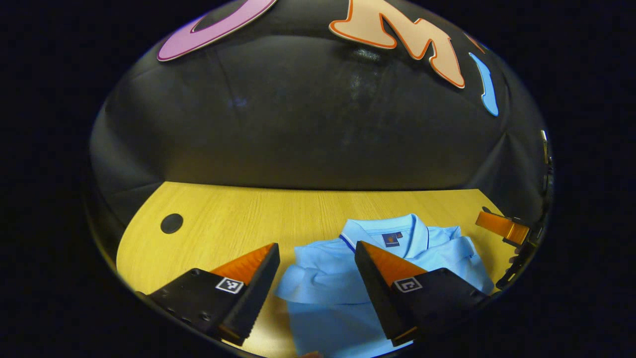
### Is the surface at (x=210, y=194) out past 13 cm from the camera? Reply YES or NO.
YES

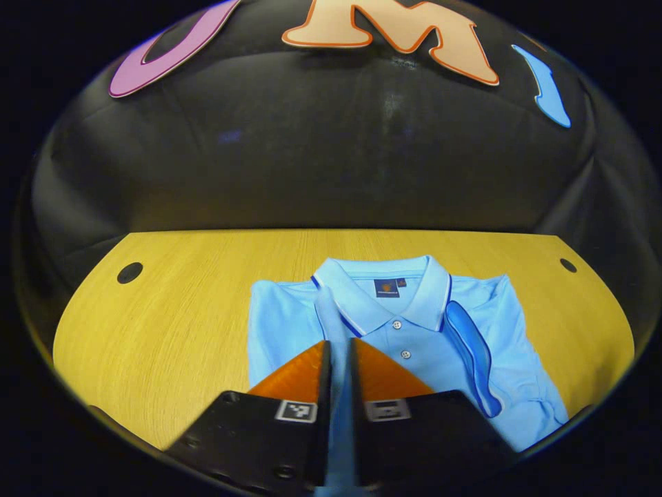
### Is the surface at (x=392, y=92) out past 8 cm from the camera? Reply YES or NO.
YES

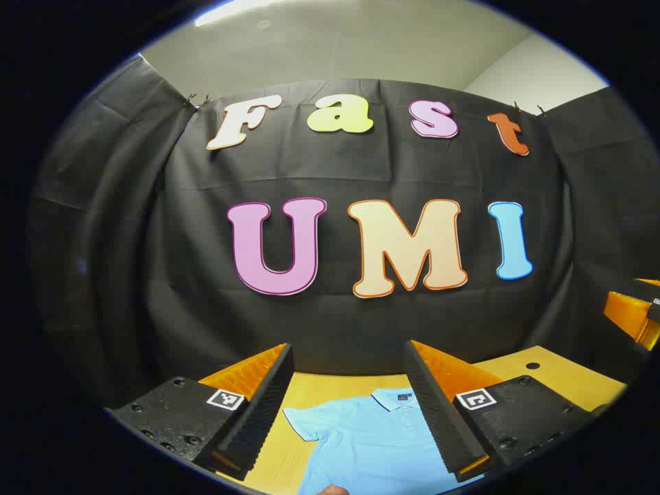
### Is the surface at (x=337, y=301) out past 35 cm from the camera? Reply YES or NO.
YES

